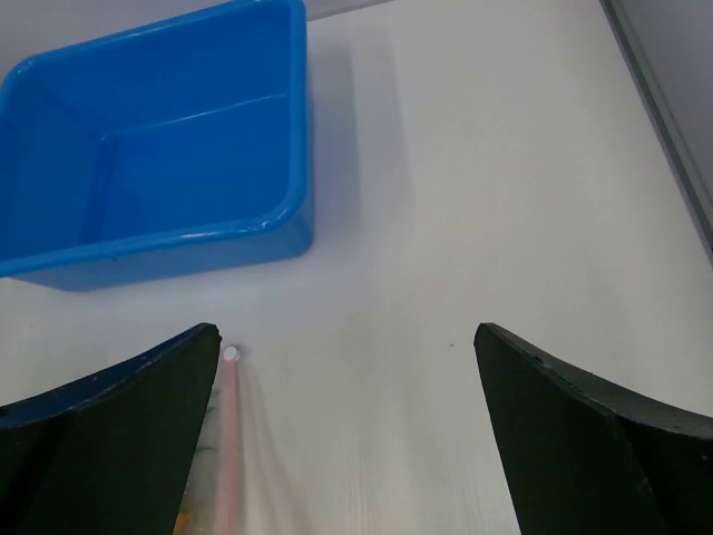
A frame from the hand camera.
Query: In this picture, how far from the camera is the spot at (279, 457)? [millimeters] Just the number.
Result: 412
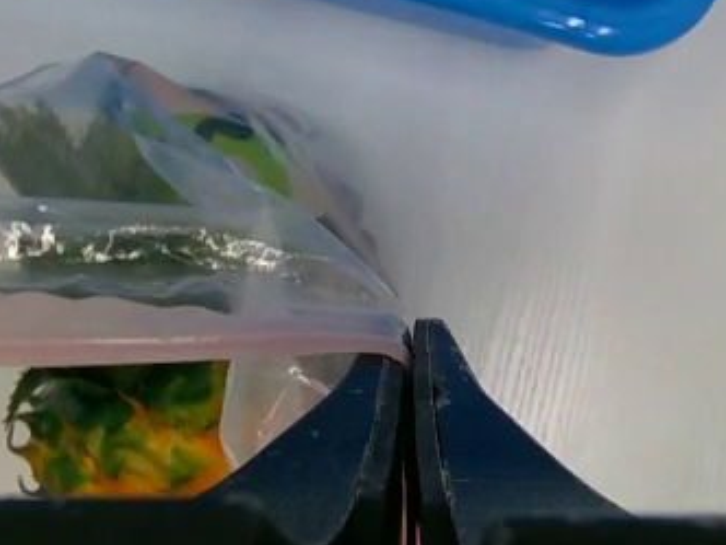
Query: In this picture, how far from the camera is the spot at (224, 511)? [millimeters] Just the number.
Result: 35
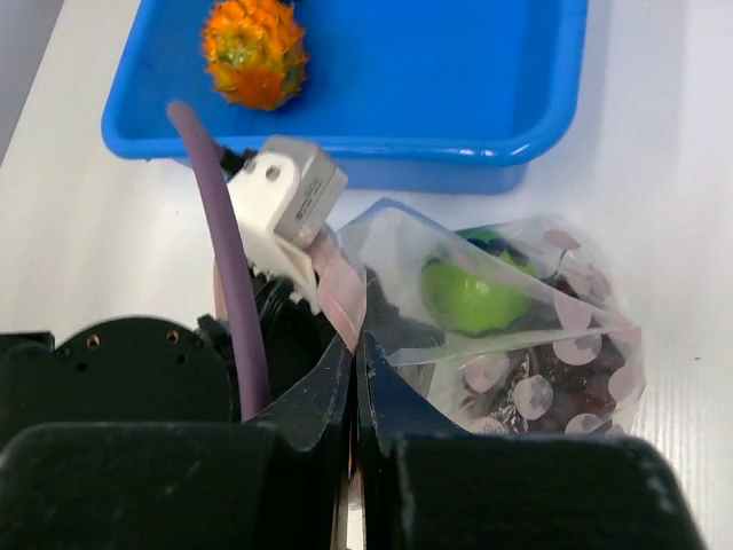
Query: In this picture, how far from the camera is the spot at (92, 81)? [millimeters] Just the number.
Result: 628
